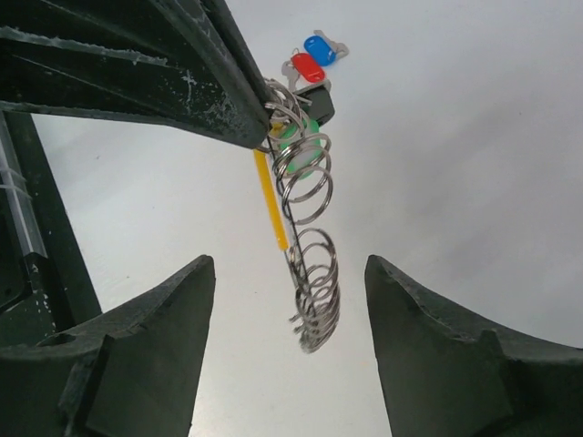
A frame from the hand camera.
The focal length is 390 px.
(1) How far back from the lens is the surface at <525, 81>?
(A) 21.8 cm
(B) 36.8 cm
Solution: (B) 36.8 cm
(2) Which is the more faraway one, the surface at <430, 391> or the surface at <424, 186>?
(A) the surface at <424, 186>
(B) the surface at <430, 391>
Solution: (A) the surface at <424, 186>
(3) From this vantage point, how far off is the surface at <12, 242>?
(A) 36.6 cm
(B) 17.6 cm
Solution: (A) 36.6 cm
(4) Now determine: the surface at <567, 184> or the surface at <198, 121>, which is farther from the camera?
(A) the surface at <198, 121>
(B) the surface at <567, 184>
Solution: (B) the surface at <567, 184>
(5) The surface at <550, 107> is how far from the camera?
(A) 23.3 cm
(B) 35.1 cm
Solution: (B) 35.1 cm
